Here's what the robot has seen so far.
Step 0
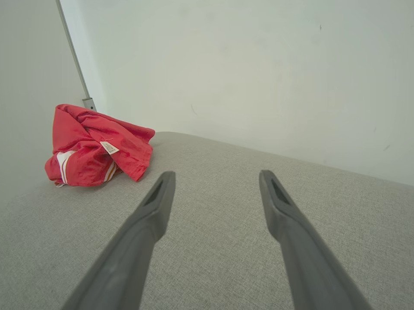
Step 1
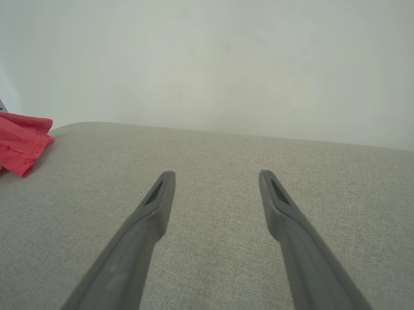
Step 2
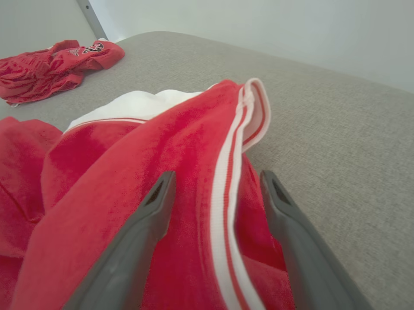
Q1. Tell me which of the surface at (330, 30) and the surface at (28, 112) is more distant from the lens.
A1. When the surface at (330, 30) and the surface at (28, 112) are compared by camera distance, the farther is the surface at (330, 30).

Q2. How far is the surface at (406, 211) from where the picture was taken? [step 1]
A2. The camera sees the surface at (406, 211) at a depth of 20.0 centimeters.

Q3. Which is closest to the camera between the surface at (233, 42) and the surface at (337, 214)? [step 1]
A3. Between the surface at (337, 214) and the surface at (233, 42), the nearer to the camera turns out to be the surface at (337, 214).

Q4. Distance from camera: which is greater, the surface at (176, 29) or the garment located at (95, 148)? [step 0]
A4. From the camera's viewpoint, the farther of the surface at (176, 29) and the garment located at (95, 148) is the surface at (176, 29).

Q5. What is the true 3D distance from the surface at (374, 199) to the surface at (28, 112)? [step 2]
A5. Going straight from the surface at (374, 199) to the surface at (28, 112) covers 39.0 centimeters.

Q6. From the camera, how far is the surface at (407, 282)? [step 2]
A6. The distance between the lens and the surface at (407, 282) is 11.5 centimeters.

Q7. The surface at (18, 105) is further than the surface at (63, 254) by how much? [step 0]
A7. The offset in depth of the surface at (18, 105) relative to the surface at (63, 254) is 52.8 centimeters.

